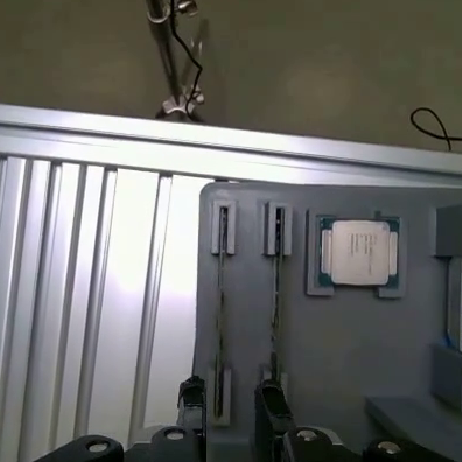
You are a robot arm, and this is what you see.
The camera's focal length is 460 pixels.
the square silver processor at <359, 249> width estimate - 1.9 inches
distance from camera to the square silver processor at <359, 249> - 11.8 inches
